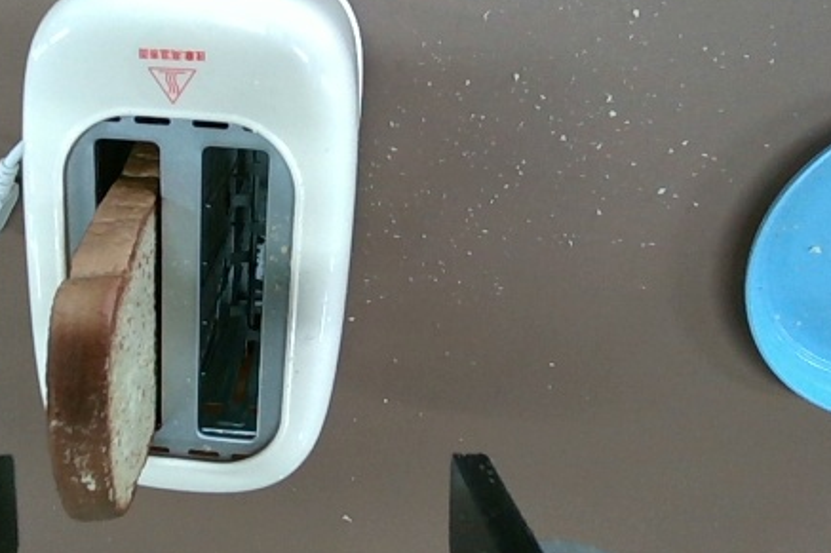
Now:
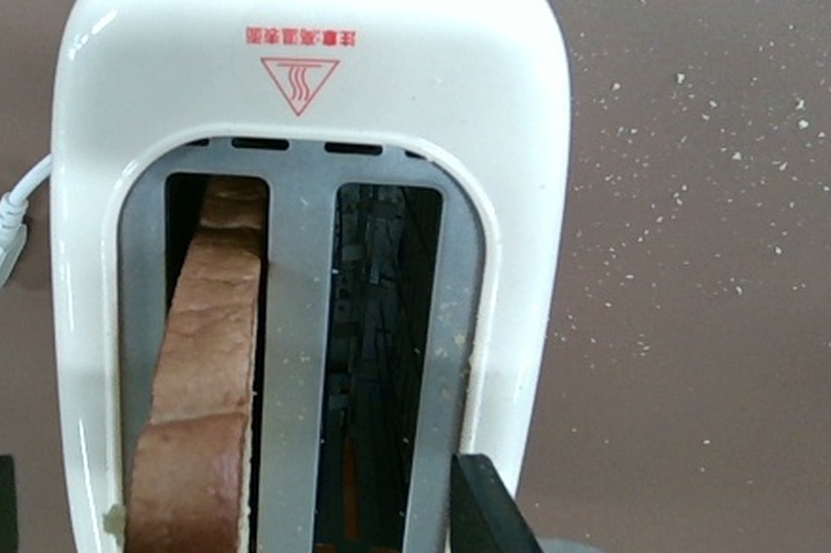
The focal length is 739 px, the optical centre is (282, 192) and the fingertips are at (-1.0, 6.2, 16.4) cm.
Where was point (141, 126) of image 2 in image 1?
[77, 108]
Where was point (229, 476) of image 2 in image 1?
[108, 303]
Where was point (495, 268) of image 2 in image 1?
[300, 202]
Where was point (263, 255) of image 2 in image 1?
[158, 192]
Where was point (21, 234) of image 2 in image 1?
[14, 190]
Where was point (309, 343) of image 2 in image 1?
[187, 250]
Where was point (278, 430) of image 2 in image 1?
[172, 311]
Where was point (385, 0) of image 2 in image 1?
[223, 32]
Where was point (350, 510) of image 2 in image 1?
[241, 390]
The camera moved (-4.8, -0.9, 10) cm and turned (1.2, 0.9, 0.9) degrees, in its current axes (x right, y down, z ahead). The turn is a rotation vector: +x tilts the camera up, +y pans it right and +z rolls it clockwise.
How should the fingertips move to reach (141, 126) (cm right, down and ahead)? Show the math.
In image 1: (77, 108)
Lens distortion: small
With the camera's turn undone = (77, 108) rotated by (-1.2, -0.9, -0.9) degrees = (64, 127)
Parallax in x = 64 − 141 = -77 px
Pixels from centre = 64 − 282 = -218 px
Depth = (focal length × move right − pixels from centre × move ahead) / parallax = (739 × (-4.8) − (-218) × 10) / (-77) = (-3547.2 − (-2180)) / (-77) = -1367.2 / (-77) = 17.8 cm
Right of the camera = (x − centre x) × depth / focal length = (141 − 282) × 17.8 / 739 = -3.4 cm
Down from the camera = (y − centre y) × depth / focal length = (126 − 192) × 17.8 / 739 = -1.6 cm
Offset = (right, down, depth) − fingertips = (-3.4, -1.6, 17.8) − (-1.0, 6.2, 16.4) = (-2.4, -7.8, 1.4) cm
Is that point where the fingertips would close? no
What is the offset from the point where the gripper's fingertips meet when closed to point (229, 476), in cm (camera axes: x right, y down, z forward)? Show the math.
In image 1: (108, 303)
Lens distortion: small
With the camera's turn undone = (108, 303) rotated by (-1.2, -0.9, -0.9) degrees = (97, 322)
Parallax in y = 322 − 476 = -154 px
Pixels from centre = 322 − 192 = 130 px
Depth = (focal length × move down − pixels from centre × move ahead) / parallax = (739 × (-0.9) − 130 × 10) / (-154) = (-665.1 − 1300) / (-154) = -1965.1 / (-154) = 12.8 cm
Right of the camera = (x − centre x) × depth / focal length = (229 − 282) × 12.8 / 739 = -0.9 cm
Down from the camera = (y − centre y) × depth / focal length = (476 − 192) × 12.8 / 739 = 4.9 cm
Offset = (right, down, depth) − fingertips = (-0.9, 4.9, 12.8) − (-1.0, 6.2, 16.4) = (0.1, -1.3, -3.6) cm
Is that point where the fingertips would close? maybe
